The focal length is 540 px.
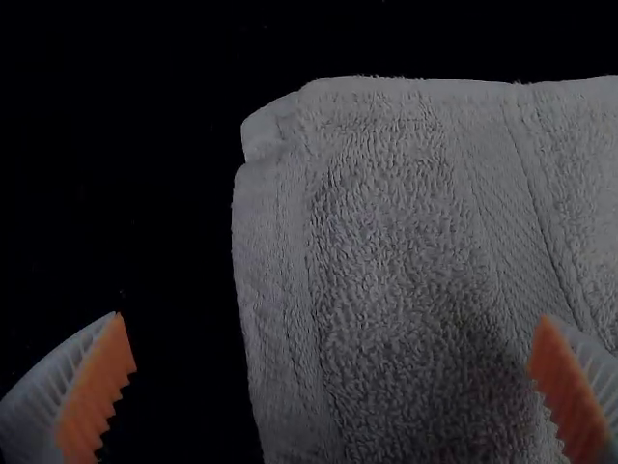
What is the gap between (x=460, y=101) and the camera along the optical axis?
15.5 centimetres

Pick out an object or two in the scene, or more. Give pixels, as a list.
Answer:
- towel (385,251)
